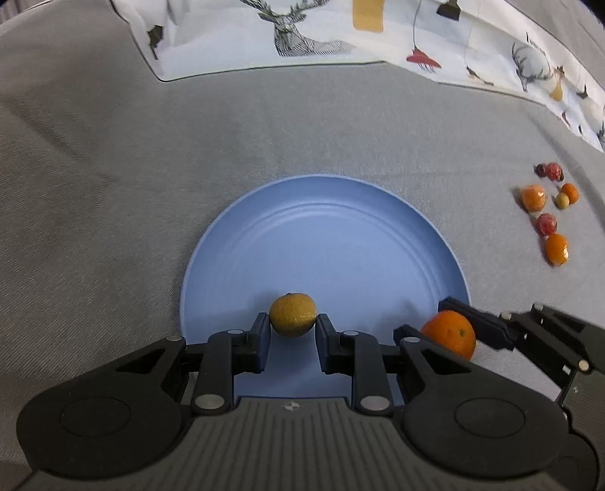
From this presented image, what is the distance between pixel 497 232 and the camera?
0.238m

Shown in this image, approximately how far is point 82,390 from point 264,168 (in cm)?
21.5

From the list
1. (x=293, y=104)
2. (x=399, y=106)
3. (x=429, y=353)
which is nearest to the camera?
(x=429, y=353)

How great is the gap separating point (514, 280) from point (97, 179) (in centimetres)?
37.5

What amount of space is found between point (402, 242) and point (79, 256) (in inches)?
8.78

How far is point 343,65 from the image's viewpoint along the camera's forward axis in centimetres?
32.9

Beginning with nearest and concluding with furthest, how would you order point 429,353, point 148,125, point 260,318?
point 429,353, point 260,318, point 148,125

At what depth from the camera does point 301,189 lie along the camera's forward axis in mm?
202

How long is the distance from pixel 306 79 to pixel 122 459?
37.7 cm

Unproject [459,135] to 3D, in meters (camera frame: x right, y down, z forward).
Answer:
(0.216, -0.153, 0.299)

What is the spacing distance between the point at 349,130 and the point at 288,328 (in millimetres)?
222

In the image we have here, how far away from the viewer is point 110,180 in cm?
17.5

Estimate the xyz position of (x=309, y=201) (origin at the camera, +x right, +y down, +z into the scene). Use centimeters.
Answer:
(1.1, -3.7, 20.6)

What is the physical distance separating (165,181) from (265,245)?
0.100 meters

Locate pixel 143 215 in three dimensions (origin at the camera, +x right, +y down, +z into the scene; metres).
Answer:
(-0.109, -0.026, 0.182)

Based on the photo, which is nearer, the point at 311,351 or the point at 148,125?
the point at 311,351

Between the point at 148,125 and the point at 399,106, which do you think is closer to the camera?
the point at 148,125

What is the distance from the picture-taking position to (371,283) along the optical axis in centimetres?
19.2

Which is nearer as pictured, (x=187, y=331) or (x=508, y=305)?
(x=187, y=331)

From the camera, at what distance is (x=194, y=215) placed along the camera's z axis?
0.196 metres

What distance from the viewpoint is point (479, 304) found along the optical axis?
0.199 meters

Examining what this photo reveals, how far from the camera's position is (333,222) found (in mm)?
206

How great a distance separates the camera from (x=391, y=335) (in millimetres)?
177
